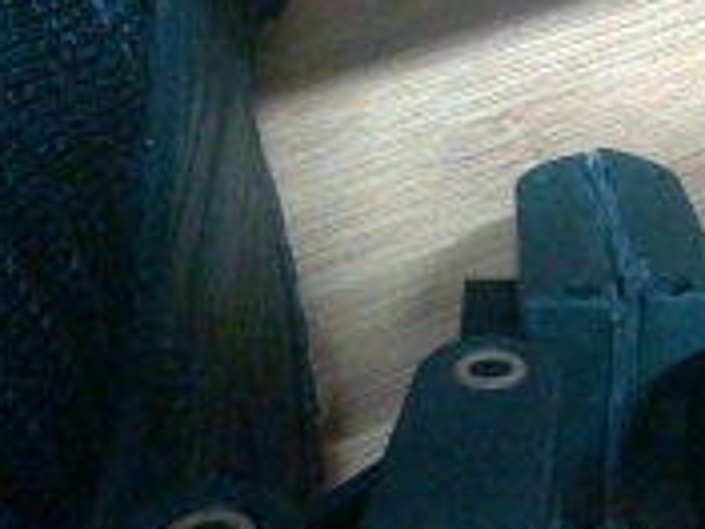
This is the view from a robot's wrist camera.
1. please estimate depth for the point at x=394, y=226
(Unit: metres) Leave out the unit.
0.127
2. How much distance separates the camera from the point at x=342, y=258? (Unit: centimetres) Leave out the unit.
12.6
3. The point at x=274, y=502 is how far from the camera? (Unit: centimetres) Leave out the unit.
6.1
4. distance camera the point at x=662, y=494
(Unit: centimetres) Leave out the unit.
8.1
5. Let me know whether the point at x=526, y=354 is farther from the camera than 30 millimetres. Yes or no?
yes
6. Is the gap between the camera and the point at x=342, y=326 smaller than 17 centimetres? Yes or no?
yes
